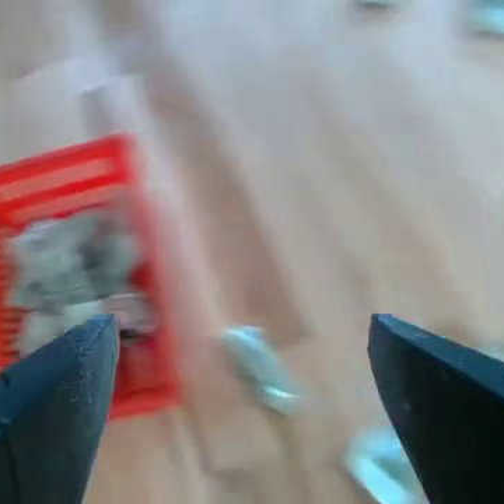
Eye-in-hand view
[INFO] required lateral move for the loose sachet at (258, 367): right
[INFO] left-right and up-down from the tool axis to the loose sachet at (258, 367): right 19mm, down 96mm
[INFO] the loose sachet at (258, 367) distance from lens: 259mm
